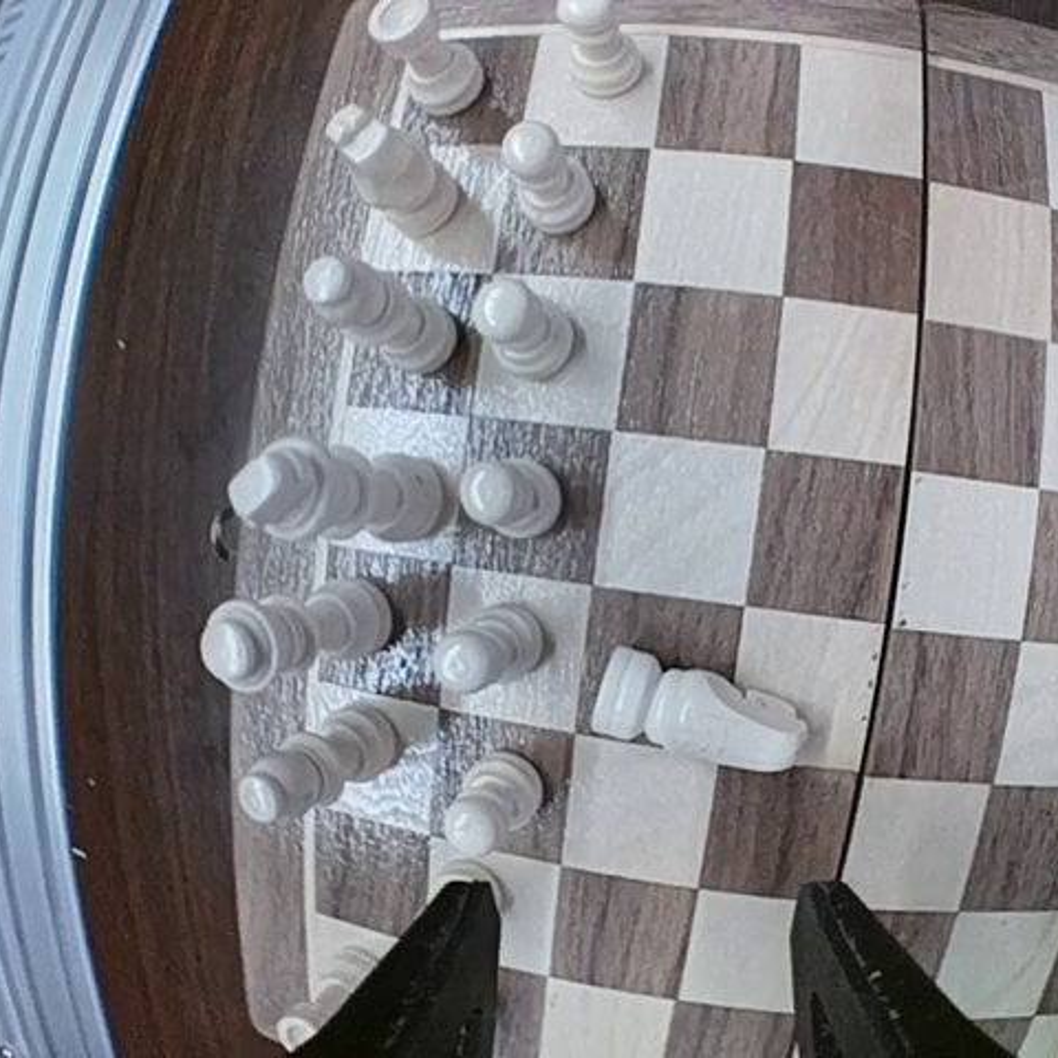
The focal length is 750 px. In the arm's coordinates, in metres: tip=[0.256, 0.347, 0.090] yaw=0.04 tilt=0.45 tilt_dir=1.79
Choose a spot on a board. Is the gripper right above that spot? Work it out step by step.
Board: at (878, 424)
Going straight down, the gripper lands at: (667, 800)
Error right in the picture: about 0.042 m
Error up in the picture: about 0.074 m
Picture right, in the arm's axes = (cos(yaw), sin(yaw)) = (cos(0.04), sin(0.04)) = (0.999, 0.040)
Picture up, in the arm's axes = (-sin(yaw), cos(yaw)) = (-0.040, 0.999)
Move = error right * picture right + error up * picture up = 0.042 * (0.999, 0.040) + 0.074 * (-0.040, 0.999) = (0.039, 0.076) m
Target = tip + move = (0.256, 0.347) + (0.039, 0.076) = (0.295, 0.423) m
Length of the move = sqrt(0.039^2 + 0.076^2) = 0.085 m
Lined up (within 0.02 m)? 0.085 >= 0.02, so no
